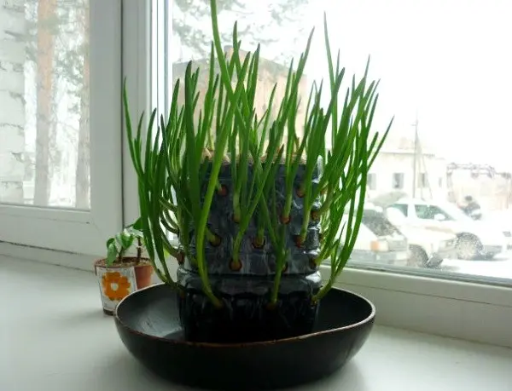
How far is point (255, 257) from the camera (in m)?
0.497
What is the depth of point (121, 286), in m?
0.788
